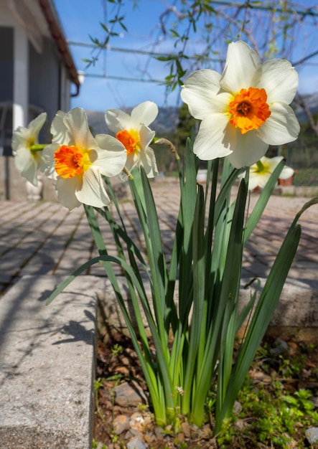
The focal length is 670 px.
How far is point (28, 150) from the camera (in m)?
0.56
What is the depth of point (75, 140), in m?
0.49
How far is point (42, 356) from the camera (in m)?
0.61
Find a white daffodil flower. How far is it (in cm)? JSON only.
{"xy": [242, 107], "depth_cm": 44.7}
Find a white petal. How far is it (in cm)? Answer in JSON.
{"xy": [240, 68], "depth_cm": 45.0}
